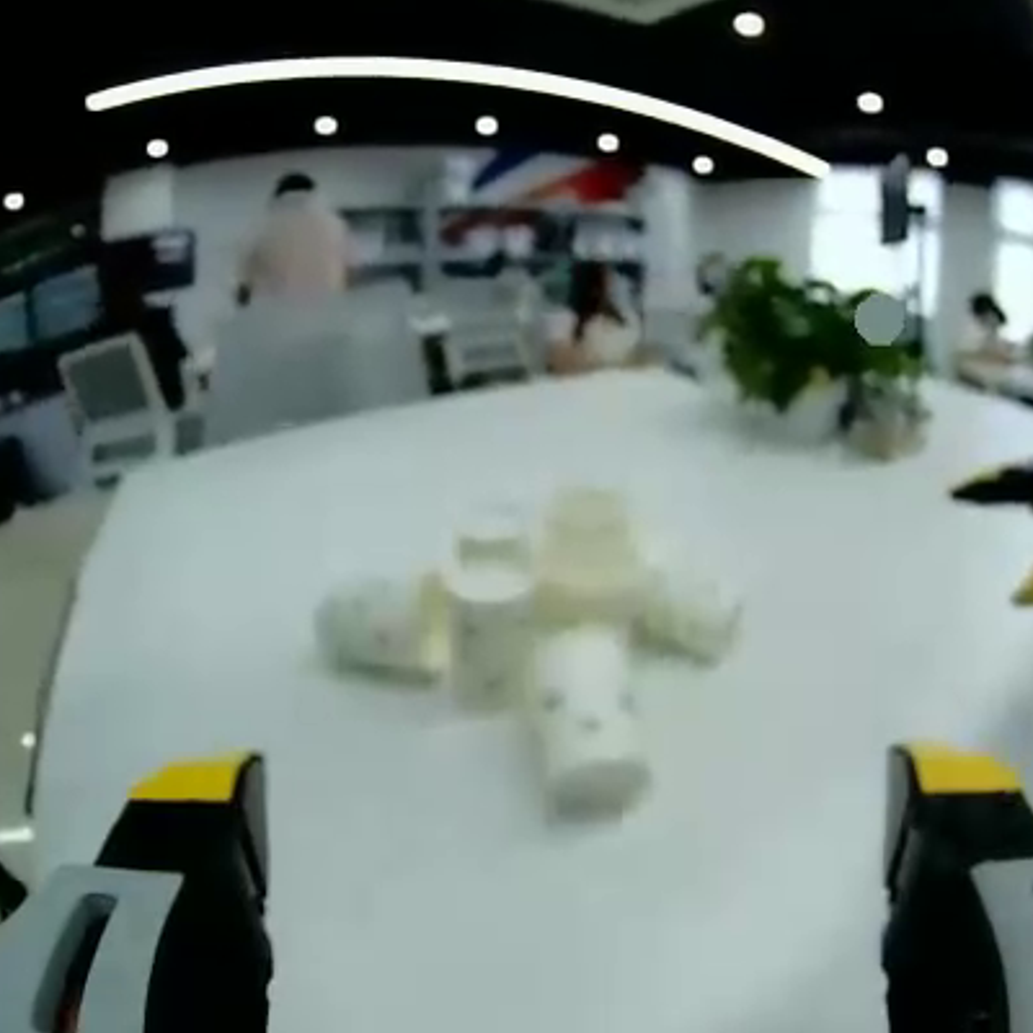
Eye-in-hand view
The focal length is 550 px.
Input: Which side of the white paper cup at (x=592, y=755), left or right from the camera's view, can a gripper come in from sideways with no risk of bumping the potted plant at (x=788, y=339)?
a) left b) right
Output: a
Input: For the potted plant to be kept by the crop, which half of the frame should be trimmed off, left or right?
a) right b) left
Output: b
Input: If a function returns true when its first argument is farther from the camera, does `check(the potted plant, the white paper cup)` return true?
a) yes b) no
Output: a
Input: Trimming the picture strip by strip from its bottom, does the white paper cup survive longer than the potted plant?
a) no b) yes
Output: a
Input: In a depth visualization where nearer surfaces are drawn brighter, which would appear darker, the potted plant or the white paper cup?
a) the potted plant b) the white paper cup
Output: a
